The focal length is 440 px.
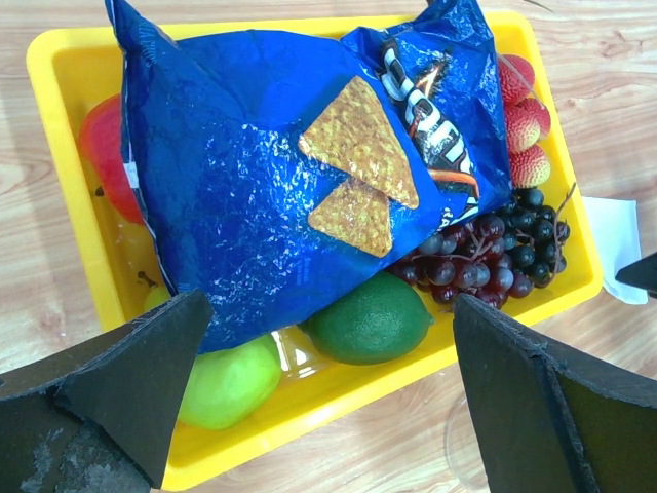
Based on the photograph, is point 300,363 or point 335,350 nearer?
point 335,350

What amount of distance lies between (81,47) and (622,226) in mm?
529

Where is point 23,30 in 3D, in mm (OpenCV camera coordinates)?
(-192, -136, 277)

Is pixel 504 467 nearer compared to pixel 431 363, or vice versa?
pixel 504 467

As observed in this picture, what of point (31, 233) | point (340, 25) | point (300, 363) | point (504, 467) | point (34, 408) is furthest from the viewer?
point (300, 363)

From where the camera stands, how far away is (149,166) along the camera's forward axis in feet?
0.64

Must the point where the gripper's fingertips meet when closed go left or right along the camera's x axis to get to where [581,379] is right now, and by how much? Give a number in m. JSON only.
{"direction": "right", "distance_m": 0.046}

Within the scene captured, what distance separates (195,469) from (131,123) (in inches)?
6.86

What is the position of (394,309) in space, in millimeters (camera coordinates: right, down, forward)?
(42, 40, 283)

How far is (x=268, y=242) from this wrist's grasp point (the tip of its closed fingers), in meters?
0.07

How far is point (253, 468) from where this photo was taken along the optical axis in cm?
29.9

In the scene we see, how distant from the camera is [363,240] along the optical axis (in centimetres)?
23.5

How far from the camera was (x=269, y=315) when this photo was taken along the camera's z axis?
22.5cm

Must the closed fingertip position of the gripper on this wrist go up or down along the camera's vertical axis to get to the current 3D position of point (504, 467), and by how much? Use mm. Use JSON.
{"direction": "down", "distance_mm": 35}

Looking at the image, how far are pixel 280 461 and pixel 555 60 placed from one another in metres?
0.48

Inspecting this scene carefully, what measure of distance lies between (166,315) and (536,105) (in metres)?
0.34

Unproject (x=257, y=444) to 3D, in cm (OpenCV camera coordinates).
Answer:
(-3.9, 10.9, 24.2)

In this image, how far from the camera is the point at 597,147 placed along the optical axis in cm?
48.8

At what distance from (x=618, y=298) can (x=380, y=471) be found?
1.063 feet

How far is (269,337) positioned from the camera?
0.824 ft

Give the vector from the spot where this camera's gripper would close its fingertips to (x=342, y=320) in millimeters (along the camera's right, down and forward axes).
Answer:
(10, 28, 127)

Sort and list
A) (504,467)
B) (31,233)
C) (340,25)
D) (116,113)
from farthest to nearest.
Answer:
(340,25), (31,233), (116,113), (504,467)

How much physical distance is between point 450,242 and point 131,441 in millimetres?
264

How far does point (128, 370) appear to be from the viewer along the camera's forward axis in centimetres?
9.6

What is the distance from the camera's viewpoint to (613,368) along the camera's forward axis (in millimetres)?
88

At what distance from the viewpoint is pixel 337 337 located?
278 mm

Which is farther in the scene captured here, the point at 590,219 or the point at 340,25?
the point at 590,219
